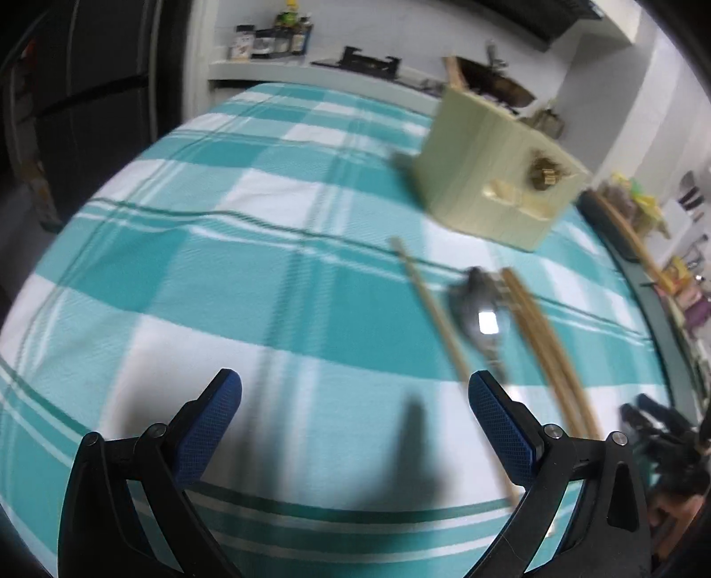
From the camera's viewpoint, the closer of point column 280, row 463 and point column 167, row 105 is point column 280, row 463.
The straight-line distance between point column 127, row 259 and point column 448, row 408 is 8.9 in.
From where the picture was taken, point column 535, row 375 is about 6.5 in away.
Seen from the camera, point column 282, row 123 lies at a depth of 13.0 in.
